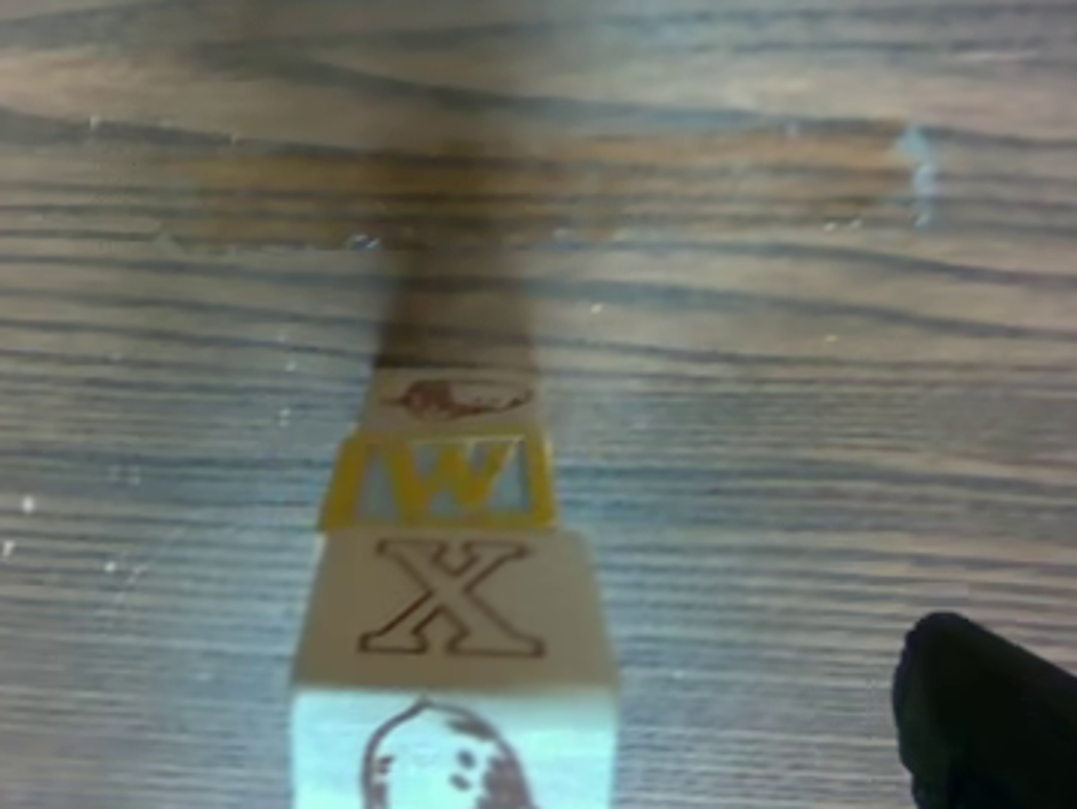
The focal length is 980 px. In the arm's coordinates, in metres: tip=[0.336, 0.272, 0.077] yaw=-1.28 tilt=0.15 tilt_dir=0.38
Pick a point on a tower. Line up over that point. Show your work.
Tower: at (444, 593)
Spot straight below the gripper: (426, 660)
Error right in the image ≈ 0.002 m
Error up in the image ≈ 0.001 m
Image right, in the arm's axes = (cos(yaw), sin(yaw)) = (cos(-1.28), sin(-1.28)) = (0.287, -0.958)
Image up, in the arm's axes = (-sin(yaw), cos(yaw)) = (0.958, 0.287)
Move = error right × image right + error up × image up = 0.002 × (0.287, -0.958) + 0.001 × (0.958, 0.287) = (0.002, -0.002) m
Goal = tip + move = (0.336, 0.272) + (0.002, -0.002) = (0.338, 0.270) m
Distance to move = √(0.002² + (-0.002)²) = 0.003 m
Lined up before moving (within 0.02 m)? 0.003 < 0.02, so yes
